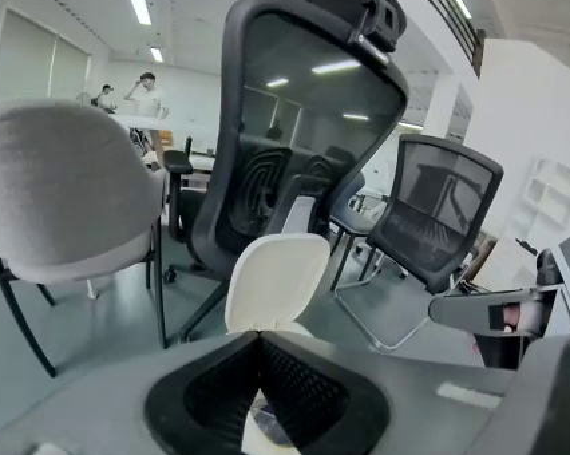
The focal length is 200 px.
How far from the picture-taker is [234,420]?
74mm

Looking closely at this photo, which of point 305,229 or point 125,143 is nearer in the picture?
point 125,143

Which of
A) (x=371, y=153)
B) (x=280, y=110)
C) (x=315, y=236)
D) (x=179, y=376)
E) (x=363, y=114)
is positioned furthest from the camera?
(x=371, y=153)

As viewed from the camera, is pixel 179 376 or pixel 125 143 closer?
pixel 179 376

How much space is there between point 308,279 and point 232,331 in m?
0.183

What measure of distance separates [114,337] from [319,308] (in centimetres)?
99.8

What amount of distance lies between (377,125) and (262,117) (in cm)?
33.1

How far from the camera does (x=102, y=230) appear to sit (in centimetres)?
26.4

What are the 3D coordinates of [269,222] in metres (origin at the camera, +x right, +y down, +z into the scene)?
(-0.038, -0.012, 0.507)

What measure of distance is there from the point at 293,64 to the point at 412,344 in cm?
140.9

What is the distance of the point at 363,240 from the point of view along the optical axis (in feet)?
6.929

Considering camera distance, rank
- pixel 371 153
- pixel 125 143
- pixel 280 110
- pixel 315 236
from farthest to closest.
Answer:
pixel 371 153 → pixel 280 110 → pixel 315 236 → pixel 125 143

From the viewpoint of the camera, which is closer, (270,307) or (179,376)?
(179,376)

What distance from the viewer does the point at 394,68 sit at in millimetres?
380

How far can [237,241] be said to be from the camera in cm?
55.1

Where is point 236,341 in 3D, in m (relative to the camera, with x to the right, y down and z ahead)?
(-0.023, 0.056, 0.088)

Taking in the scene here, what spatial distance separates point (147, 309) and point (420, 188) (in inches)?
53.30

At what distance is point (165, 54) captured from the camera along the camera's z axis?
10.675 feet

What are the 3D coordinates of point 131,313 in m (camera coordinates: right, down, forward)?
(-0.638, 0.368, 0.665)

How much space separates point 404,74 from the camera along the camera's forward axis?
2.916 m

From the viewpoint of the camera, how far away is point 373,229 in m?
1.077

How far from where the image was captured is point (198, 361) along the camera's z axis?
2.59 inches

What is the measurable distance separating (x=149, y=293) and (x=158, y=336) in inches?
9.68
